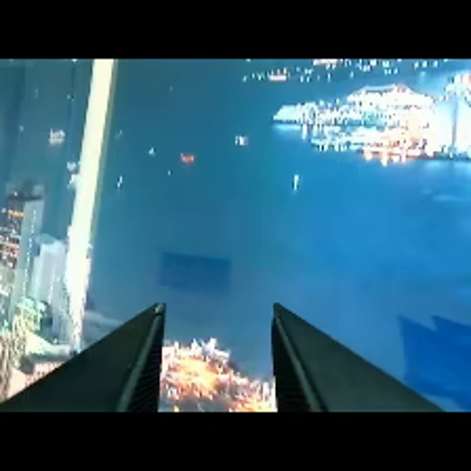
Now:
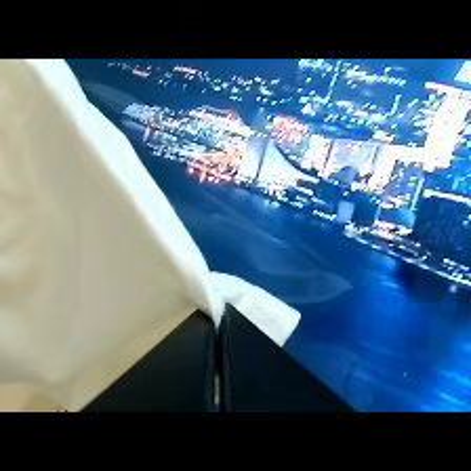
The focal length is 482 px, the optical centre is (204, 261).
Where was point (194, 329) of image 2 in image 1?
on the gripper
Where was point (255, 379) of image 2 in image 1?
on the gripper
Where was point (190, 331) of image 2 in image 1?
on the gripper
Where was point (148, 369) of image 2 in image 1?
on the gripper
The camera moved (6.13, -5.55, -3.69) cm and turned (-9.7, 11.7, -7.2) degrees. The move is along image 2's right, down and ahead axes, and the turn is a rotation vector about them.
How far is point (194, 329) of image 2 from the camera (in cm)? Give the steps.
Match in image 1: it moves with the camera, so can't triangulate
Depth by eye ≈ 13.7 cm
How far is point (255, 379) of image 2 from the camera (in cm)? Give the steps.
Match in image 1: it moves with the camera, so can't triangulate
Depth by eye ≈ 10.3 cm
